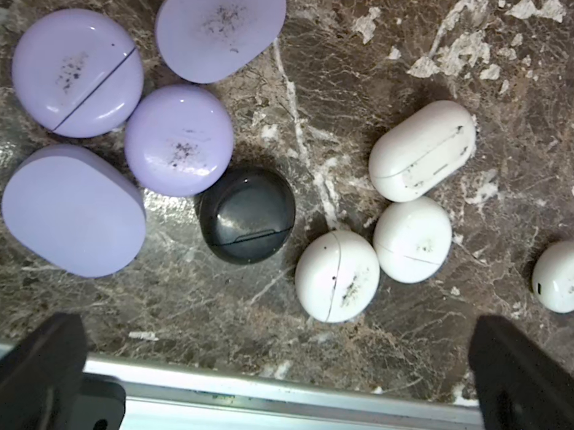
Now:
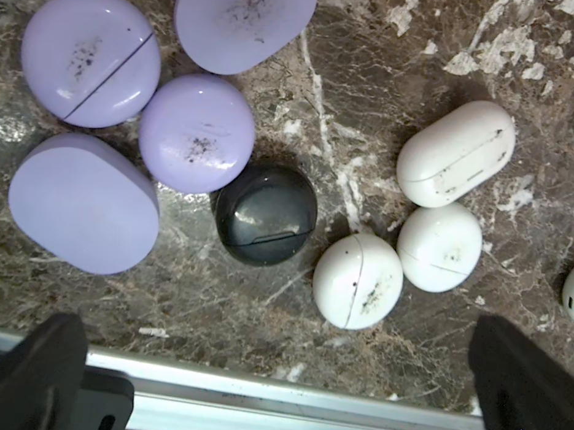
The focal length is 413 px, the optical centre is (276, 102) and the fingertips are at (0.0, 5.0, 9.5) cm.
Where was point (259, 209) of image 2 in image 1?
[240, 209]
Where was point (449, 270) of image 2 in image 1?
[422, 260]
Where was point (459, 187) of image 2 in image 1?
[426, 181]
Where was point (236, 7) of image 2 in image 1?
[211, 20]
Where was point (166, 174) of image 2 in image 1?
[151, 179]
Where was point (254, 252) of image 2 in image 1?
[237, 250]
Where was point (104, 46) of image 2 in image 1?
[90, 61]
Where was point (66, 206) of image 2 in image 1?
[56, 211]
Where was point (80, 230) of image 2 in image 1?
[71, 233]
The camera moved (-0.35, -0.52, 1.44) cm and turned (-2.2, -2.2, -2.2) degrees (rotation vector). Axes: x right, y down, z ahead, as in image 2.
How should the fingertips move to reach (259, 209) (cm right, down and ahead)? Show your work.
Same point in image 1: (240, 209)
Lens distortion: small
Corrected for the turn = (240, 209) rotated by (2.2, 2.2, 2.2) degrees = (252, 191)
Disparity in y = 191 - 209 = -18 px
Pixels from centre = 191 - 102 = 89 px
Depth = (focal length * move down - pixels from centre * move ahead) / disparity = (413 * (-0.52) - 89 * 1.44) / (-18) = (-214.76 - 128.16) / (-18) = -342.92 / (-18) = 19.1 cm
Right of the camera ≈ -0.8 cm
Down from the camera ≈ 4.6 cm
Offset = (right, down, depth) - fingertips = (-0.8, 4.6, 19.1) - (0.0, 5.0, 9.5) = (-0.8, -0.4, 9.6) cm
Would closing now pinch that exact spot? no
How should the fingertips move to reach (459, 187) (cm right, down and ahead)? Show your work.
Same point in image 1: (426, 181)
Lens distortion: small
Corrected for the turn = (426, 181) rotated by (2.2, 2.2, 2.2) degrees = (440, 172)
Disparity in x = 440 - 459 = -19 px
Pixels from centre = 440 - 276 = 164 px
Depth = (focal length * move right - pixels from centre * move ahead) / disparity = (413 * (-0.35) - 164 * 1.44) / (-19) = (-144.55 - 236.16) / (-19) = -380.71 / (-19) = 20.0 cm
Right of the camera ≈ 8.9 cm
Down from the camera ≈ 3.9 cm
Offset = (right, down, depth) - fingertips = (8.9, 3.9, 20.0) - (0.0, 5.0, 9.5) = (8.9, -1.1, 10.5) cm
Would closing now pinch that exact spot? no
